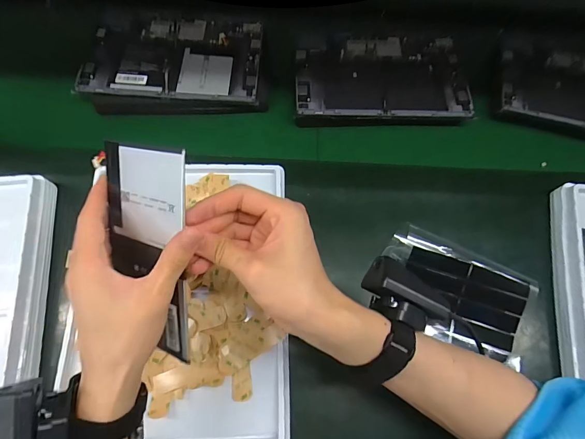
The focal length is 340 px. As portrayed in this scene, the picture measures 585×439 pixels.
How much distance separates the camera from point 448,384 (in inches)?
10.98

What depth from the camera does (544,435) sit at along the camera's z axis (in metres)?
0.263

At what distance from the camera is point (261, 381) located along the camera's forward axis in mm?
370

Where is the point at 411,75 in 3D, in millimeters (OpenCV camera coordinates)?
(186, -224, 535)

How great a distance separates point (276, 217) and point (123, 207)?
5.03 inches

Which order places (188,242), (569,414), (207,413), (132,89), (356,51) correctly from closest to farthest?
(188,242)
(569,414)
(207,413)
(132,89)
(356,51)

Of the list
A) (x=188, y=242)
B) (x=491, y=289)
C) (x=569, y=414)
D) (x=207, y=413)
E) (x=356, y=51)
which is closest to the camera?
(x=188, y=242)

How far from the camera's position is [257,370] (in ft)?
1.228

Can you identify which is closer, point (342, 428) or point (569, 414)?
point (569, 414)

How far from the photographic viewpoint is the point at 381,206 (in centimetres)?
46.6

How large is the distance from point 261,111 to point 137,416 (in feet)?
1.311

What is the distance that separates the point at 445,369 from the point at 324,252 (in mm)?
185

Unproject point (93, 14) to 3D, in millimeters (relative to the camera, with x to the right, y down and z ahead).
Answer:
(-316, -326, 546)

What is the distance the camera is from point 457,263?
1.369 feet

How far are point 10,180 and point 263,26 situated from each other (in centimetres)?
41.1

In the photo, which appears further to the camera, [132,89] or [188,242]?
[132,89]

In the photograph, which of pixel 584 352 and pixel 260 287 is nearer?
pixel 260 287

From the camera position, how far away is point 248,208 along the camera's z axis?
10.47 inches

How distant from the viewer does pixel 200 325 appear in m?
0.381

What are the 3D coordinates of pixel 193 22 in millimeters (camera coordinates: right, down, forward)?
(-156, -311, 542)

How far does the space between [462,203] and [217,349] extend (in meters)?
0.372

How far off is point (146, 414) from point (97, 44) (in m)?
0.511

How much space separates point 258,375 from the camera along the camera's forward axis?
14.66 inches
